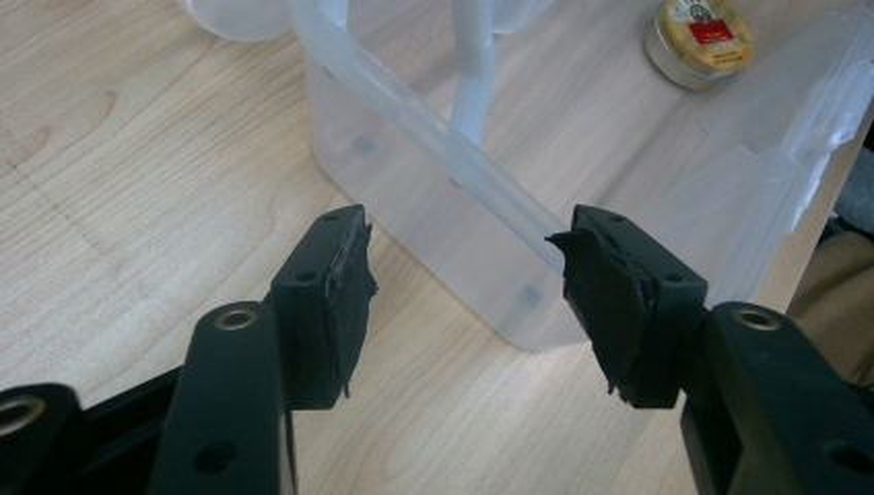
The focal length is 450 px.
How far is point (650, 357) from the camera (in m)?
0.079
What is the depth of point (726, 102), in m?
0.321
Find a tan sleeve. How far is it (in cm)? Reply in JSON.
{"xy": [833, 302], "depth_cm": 31.1}
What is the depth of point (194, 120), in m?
0.228
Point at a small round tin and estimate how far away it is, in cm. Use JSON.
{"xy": [695, 36], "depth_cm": 29.8}
